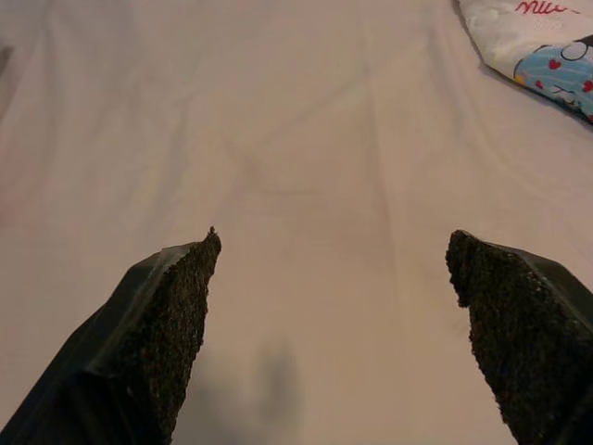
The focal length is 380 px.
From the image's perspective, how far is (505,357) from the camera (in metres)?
0.08

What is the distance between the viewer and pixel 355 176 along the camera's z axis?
1.474ft

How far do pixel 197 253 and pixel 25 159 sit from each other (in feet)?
1.66

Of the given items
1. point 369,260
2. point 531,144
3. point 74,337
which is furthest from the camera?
point 531,144

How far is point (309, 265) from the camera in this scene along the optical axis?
0.39m

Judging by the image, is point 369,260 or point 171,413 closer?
point 171,413

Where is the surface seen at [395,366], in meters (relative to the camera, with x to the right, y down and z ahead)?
(0.086, 0.131, 0.328)

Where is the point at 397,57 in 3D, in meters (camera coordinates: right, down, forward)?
(0.153, -0.246, 0.575)

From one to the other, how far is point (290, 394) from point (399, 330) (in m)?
0.11

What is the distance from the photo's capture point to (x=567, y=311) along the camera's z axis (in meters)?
0.06

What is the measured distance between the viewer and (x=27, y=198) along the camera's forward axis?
44.1cm

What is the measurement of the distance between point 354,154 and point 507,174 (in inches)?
7.17

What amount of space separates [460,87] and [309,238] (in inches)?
12.81

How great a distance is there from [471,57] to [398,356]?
0.47 meters

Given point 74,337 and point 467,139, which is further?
point 467,139

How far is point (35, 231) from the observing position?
1.368 feet

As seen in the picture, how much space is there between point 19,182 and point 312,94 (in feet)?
1.29

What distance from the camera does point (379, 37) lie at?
605 millimetres

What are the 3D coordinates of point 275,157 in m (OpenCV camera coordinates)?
(-0.028, -0.076, 0.470)

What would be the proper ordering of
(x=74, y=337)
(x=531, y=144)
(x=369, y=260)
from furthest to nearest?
1. (x=531, y=144)
2. (x=369, y=260)
3. (x=74, y=337)

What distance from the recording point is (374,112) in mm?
510

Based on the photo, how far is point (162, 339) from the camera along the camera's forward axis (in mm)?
70

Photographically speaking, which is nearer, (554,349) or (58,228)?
(554,349)
